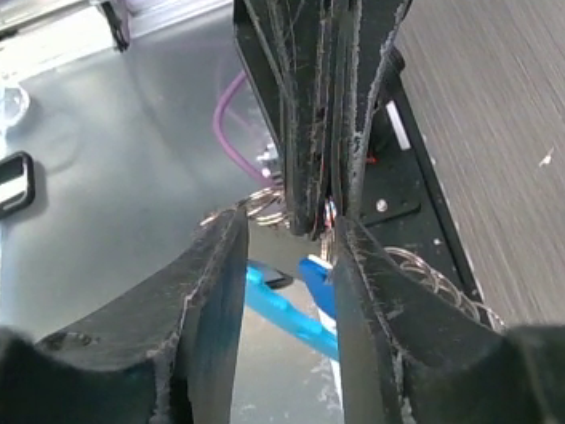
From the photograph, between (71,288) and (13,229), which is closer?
(71,288)

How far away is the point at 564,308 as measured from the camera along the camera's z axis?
516mm

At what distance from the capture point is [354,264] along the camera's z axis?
11.0 centimetres

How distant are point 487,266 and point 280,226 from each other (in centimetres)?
39.9

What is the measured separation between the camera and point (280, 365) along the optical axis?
0.563 meters

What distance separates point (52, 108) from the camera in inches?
30.73

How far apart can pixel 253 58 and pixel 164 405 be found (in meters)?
0.156

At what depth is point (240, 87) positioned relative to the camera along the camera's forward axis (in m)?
0.708

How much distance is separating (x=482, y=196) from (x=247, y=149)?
24.7 centimetres

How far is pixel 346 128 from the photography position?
16.8cm

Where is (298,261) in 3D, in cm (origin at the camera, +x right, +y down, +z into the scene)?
(0.5, 1.5, 20.2)

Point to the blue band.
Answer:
(284, 314)

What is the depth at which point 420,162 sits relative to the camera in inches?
23.87

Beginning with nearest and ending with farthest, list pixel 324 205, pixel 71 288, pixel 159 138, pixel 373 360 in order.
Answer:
pixel 373 360, pixel 324 205, pixel 71 288, pixel 159 138

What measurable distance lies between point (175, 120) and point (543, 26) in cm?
41.3

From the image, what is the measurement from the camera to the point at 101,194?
2.301ft

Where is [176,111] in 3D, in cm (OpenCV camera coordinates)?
(-12.2, -11.7, 72.1)

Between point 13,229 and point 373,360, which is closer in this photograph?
point 373,360
